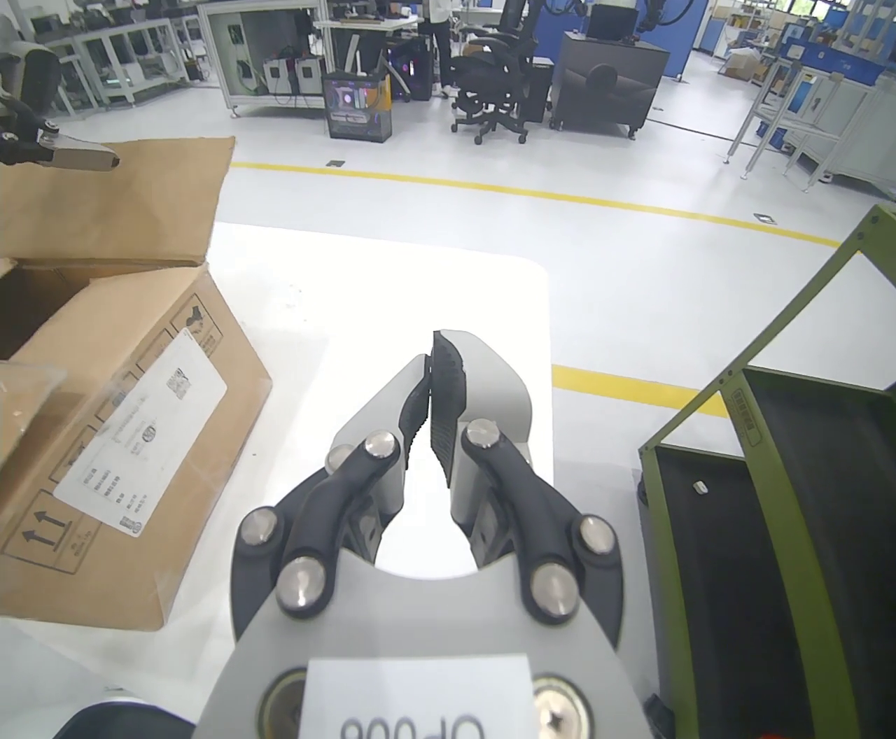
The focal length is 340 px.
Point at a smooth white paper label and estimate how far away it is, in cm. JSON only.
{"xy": [138, 434], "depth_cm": 22.5}
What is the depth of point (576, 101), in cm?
272.7
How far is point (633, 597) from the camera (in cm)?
77.1
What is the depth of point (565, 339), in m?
1.32
